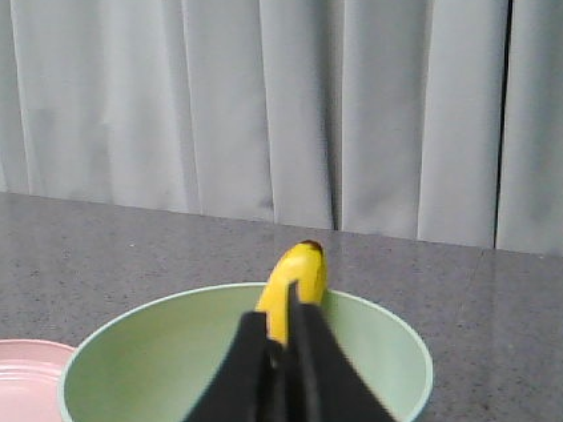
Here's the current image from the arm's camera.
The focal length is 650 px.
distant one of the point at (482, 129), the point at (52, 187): the point at (52, 187)
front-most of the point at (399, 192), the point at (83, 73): the point at (399, 192)
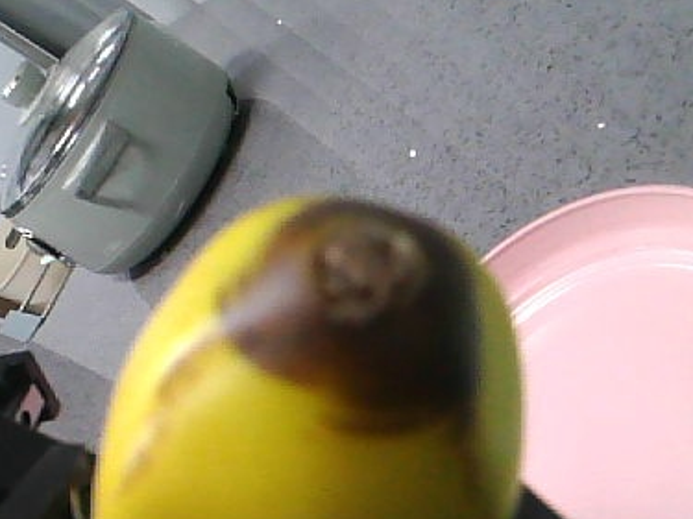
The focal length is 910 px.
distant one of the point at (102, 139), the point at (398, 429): the point at (102, 139)
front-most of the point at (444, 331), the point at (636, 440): the point at (444, 331)
